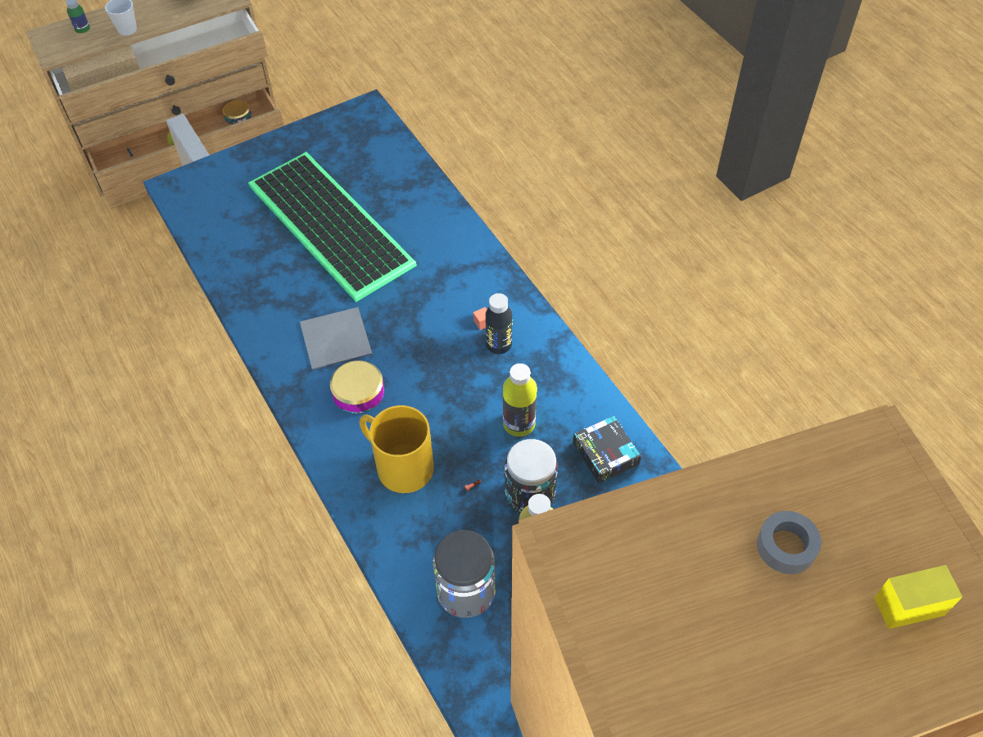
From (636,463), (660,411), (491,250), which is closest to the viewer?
(636,463)

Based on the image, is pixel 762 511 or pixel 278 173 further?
pixel 278 173

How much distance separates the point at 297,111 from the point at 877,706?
299.8cm

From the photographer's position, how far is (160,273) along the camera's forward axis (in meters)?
3.059

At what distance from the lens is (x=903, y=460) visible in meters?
0.985

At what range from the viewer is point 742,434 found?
2721mm

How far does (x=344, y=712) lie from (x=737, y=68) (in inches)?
97.82

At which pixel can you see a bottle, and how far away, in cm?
(498, 324), 165.7 cm

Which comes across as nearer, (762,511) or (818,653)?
(818,653)

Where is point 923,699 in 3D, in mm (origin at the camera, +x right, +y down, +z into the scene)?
(359, 275, 857)

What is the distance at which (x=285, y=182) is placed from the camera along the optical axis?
6.344 ft

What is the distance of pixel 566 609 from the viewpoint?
2.969 ft

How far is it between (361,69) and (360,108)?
1596 millimetres

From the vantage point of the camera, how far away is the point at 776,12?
267.3 centimetres

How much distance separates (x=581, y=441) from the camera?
5.228 ft

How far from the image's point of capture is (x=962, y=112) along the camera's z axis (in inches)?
134.27

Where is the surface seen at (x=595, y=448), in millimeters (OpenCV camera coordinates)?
(160, 123, 1587)

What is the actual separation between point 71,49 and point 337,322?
1653 mm
